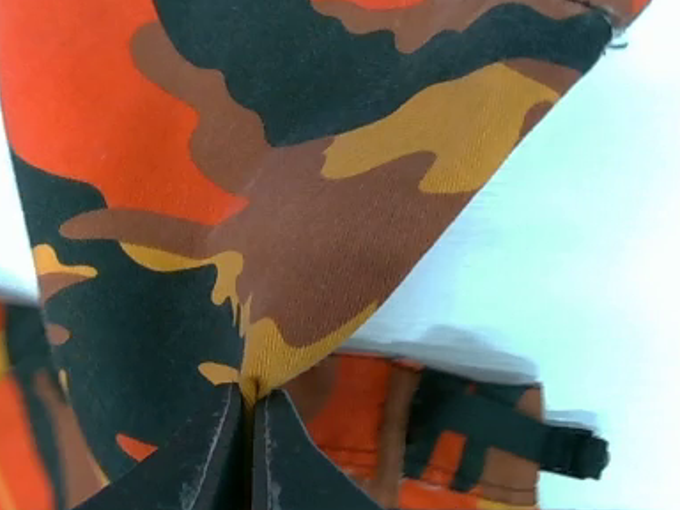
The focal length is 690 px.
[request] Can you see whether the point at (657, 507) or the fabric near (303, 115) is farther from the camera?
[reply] point at (657, 507)
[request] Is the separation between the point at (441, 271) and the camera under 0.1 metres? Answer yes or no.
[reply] No.
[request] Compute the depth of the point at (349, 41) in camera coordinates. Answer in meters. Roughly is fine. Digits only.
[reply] 0.23
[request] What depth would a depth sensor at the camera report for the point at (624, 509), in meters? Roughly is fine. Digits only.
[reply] 0.26
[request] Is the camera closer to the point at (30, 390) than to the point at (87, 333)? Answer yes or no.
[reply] No.
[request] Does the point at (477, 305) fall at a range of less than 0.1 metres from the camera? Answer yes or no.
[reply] No.
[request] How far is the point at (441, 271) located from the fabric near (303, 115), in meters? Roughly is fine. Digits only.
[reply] 0.07
